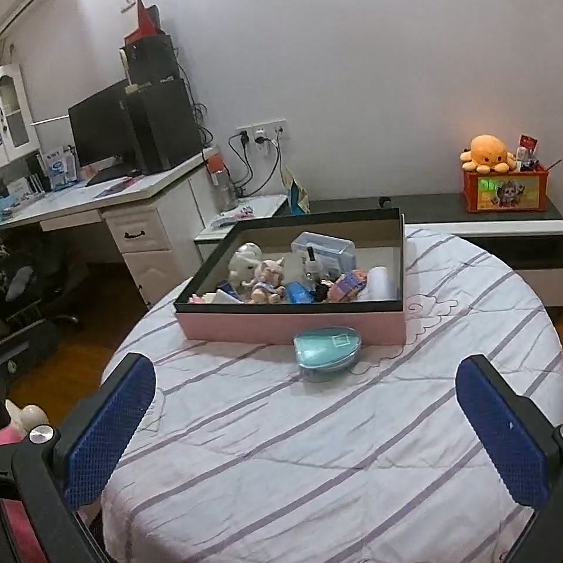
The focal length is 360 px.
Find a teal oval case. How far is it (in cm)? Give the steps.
Location: (328, 349)
Endpoints: (295, 357), (361, 347)
Size in the image = √((361 − 295)² + (357 − 347)²) = 67 px
Physical size ≈ 6.7 cm
Depth = focal length × physical size ÷ size in the image = 360 × 6.7 ÷ 67 = 36.0 cm
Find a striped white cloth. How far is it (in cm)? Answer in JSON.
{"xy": [310, 452], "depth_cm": 28.4}
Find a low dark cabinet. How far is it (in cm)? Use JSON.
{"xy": [503, 221], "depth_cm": 116.0}
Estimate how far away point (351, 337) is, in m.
0.368
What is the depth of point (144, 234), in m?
1.327
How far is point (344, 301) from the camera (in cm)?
41.0
